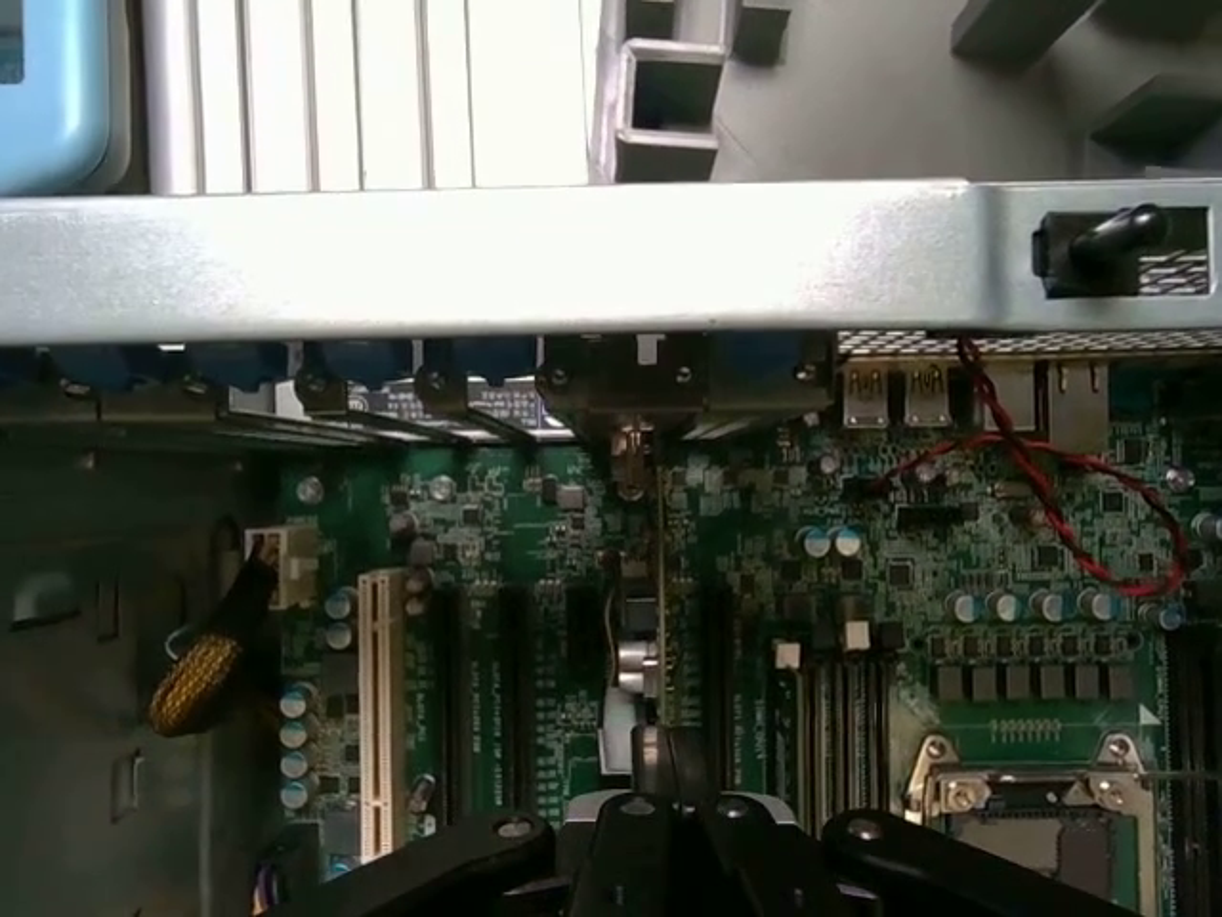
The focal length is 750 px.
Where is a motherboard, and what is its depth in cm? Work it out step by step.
Position in the image: (902, 648)
Opposite edges: (281, 629), (1170, 675)
Size in pixels = sqrt((1170 - 281)^2 + (675 - 629)^2) = 890 px
Real size: about 27.6 cm
Distance from the camera = focal length * real size / size in pixels = 750 * 27.6 / 890 = 23.3 cm
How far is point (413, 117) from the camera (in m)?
0.257
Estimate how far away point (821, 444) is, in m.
0.231
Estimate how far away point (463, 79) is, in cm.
25.7
